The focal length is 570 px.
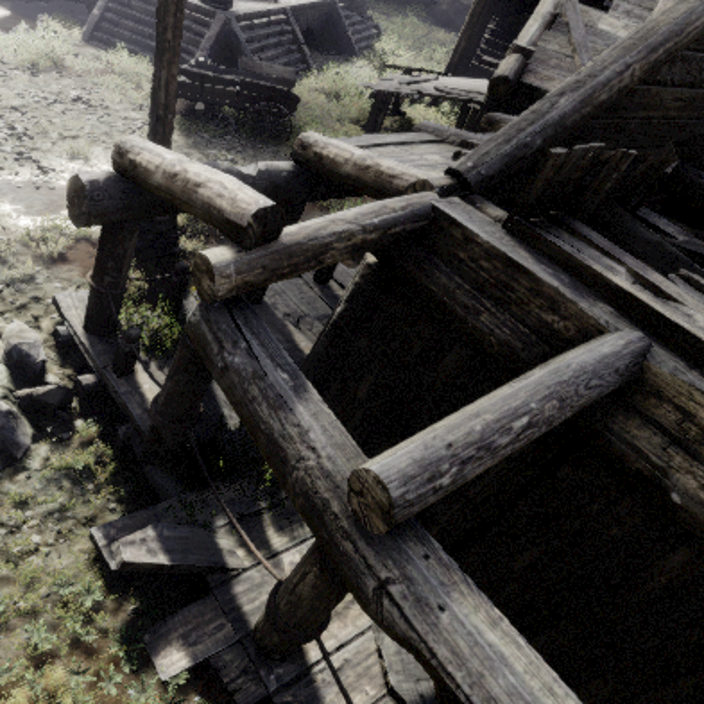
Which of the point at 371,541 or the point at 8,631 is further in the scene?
the point at 8,631

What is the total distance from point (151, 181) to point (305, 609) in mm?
4000

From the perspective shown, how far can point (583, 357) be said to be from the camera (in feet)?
14.1

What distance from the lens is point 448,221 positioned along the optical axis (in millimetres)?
5423

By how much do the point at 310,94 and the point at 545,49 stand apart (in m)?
6.95

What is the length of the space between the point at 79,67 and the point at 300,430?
603 inches

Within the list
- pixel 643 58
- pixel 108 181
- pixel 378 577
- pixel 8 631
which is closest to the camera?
pixel 378 577

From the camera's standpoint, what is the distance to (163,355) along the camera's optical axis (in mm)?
7328

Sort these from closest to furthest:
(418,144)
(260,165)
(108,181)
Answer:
(108,181), (260,165), (418,144)

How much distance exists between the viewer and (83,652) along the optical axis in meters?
4.34

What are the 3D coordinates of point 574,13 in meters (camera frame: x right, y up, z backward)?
(5.24, 8.20, -15.67)

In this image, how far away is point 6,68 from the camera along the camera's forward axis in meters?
13.7

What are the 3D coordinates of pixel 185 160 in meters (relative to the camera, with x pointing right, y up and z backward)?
(-1.51, 1.70, -5.08)

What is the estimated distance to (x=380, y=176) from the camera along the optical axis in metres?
6.41

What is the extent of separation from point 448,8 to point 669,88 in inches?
1226

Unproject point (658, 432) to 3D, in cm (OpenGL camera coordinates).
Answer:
(214, -60, -443)

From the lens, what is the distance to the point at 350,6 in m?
24.7

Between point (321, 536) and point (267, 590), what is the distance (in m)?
1.94

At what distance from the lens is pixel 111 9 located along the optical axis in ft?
55.6

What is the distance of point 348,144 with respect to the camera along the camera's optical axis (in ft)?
24.4

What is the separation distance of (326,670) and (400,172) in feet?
16.1

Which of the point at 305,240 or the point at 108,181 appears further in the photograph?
the point at 108,181
